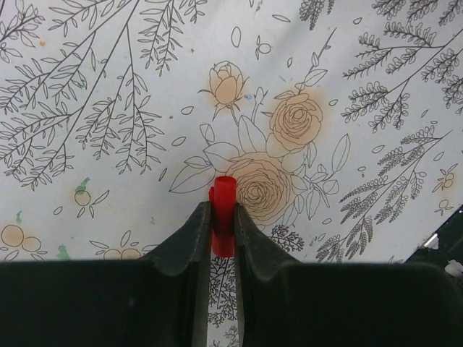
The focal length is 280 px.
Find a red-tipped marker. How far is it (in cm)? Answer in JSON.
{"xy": [222, 194], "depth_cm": 13.7}
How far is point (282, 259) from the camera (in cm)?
7.8
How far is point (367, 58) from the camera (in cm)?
13.5
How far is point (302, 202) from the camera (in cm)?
15.5
